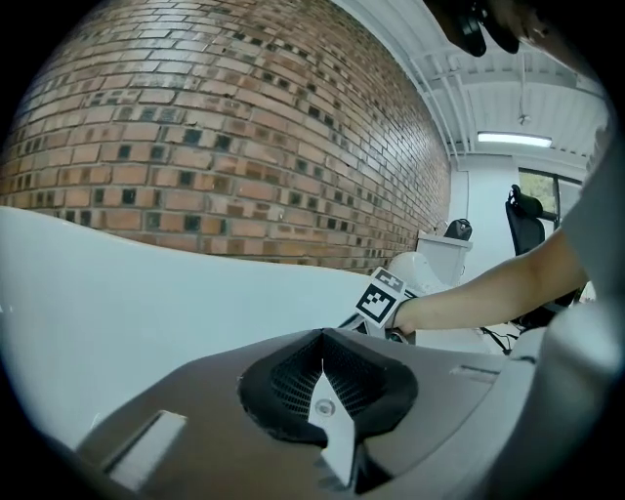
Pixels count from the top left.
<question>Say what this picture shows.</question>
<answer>A wide-angle view from a gripper in a room with a brick wall, a white surface and a person's arm reaching in.</answer>
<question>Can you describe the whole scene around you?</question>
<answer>A black ribbed gripper is in the foreground with a pale pointed piece between its fingers, above a white surface beside a brick wall. A person's arm reaches in from the right, near a black-and-white square marker. Behind it are a black chair, a window and a lit ceiling light.</answer>
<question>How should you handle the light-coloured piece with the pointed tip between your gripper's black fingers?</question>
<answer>Gently, keeping the tip away from people.</answer>
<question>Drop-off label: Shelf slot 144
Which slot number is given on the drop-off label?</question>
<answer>Slot 144</answer>
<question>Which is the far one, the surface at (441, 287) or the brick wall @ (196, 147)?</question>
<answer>Of the surface at (441, 287) and the brick wall @ (196, 147), the more distant from the viewpoint is the surface at (441, 287).</answer>
